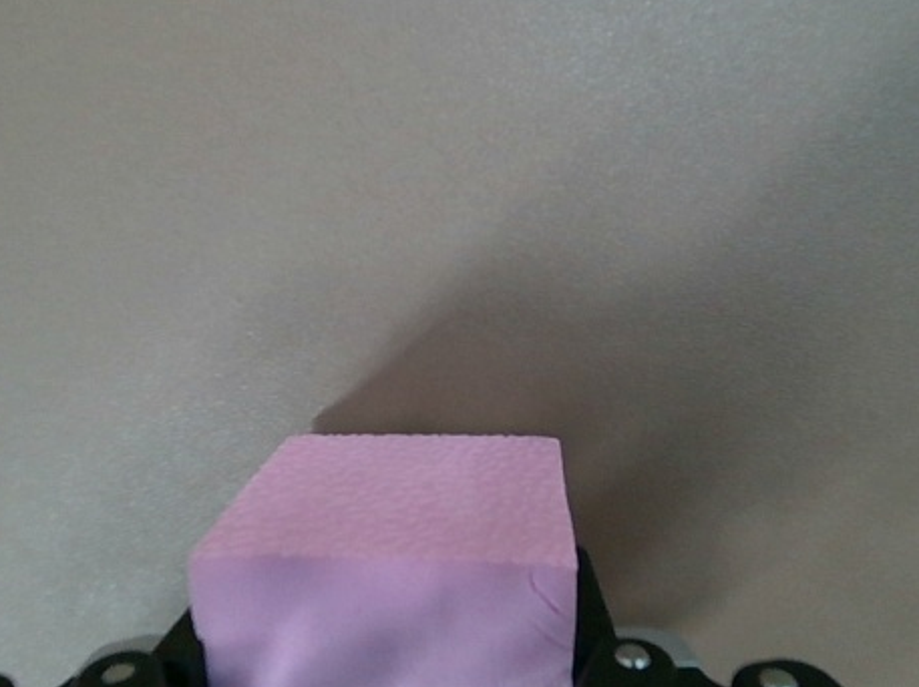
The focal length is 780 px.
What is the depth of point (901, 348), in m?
0.157
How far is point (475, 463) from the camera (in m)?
0.150
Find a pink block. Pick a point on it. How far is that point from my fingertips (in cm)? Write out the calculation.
Where the fingertips would meet: at (408, 579), depth: about 16.4 cm
Pink block: at (385, 579), depth: about 11.6 cm
Forward = object depth - fingertip depth = 11.6 - 16.4 = -4.8 cm
Right of the fingertips: about 0.0 cm
Down from the fingertips: about -1.7 cm
Total distance = sqrt(forward^2 + right^2 + down^2) = sqrt((-4.8)^2 + 0.0^2 + (-1.7)^2) = 5.1 cm
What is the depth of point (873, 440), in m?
0.161
